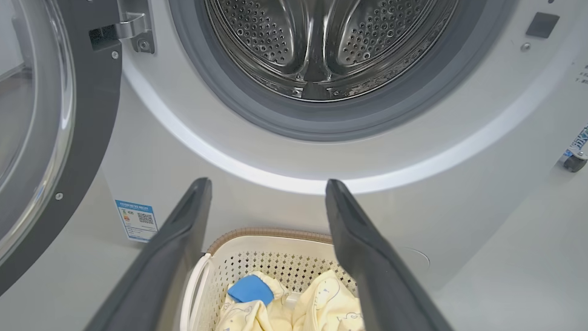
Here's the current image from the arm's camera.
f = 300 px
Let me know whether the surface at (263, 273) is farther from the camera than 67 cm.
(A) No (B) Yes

(A) No

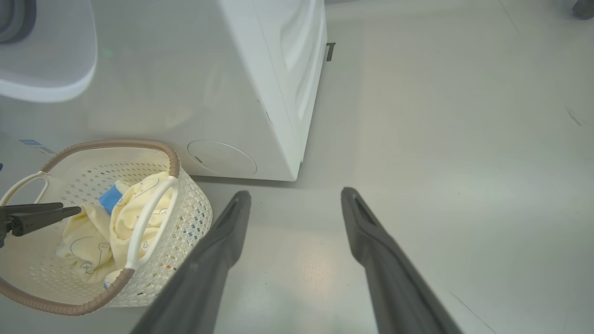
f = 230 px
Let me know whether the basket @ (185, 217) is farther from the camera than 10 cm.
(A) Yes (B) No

(A) Yes

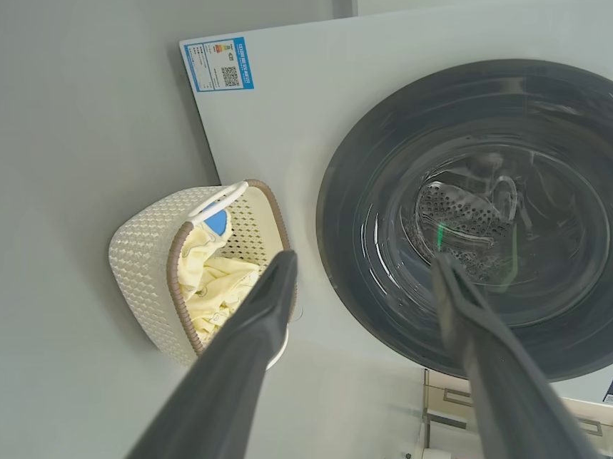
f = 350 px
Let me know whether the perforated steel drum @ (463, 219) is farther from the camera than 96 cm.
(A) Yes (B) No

(B) No

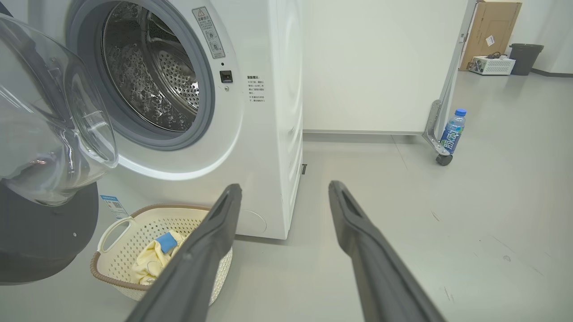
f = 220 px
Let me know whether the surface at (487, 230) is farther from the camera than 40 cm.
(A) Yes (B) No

(A) Yes

